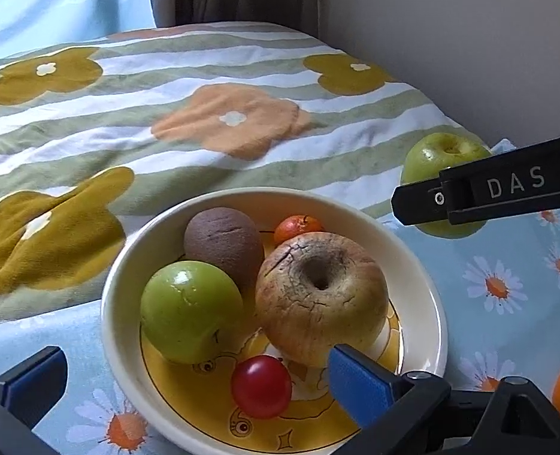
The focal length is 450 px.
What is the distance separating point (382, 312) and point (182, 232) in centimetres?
13.8

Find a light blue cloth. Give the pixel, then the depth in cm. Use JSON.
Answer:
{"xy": [521, 291], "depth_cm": 32.8}

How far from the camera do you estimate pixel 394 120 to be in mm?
832

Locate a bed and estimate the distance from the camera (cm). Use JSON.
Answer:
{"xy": [144, 123], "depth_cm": 77.2}

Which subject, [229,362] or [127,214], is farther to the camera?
[127,214]

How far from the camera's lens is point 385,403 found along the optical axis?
10.4 centimetres

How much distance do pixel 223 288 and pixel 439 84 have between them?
1048 millimetres

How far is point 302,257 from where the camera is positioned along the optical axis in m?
0.229

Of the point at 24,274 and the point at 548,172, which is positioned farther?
the point at 24,274

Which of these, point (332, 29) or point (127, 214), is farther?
point (332, 29)

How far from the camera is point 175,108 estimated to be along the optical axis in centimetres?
81.6

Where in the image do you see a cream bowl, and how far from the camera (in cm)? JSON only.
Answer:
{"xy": [426, 309], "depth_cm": 26.4}

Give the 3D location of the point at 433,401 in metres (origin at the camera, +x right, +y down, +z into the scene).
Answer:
(0.035, 0.037, 0.089)

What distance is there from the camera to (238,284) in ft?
0.854

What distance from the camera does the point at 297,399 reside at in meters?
0.232

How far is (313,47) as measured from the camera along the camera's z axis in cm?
115.5

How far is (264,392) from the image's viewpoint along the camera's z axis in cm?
21.1

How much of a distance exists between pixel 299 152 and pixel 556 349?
0.538m

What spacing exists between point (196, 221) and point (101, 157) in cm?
47.6

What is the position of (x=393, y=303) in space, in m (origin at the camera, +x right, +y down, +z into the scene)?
(0.076, 0.049, 0.287)
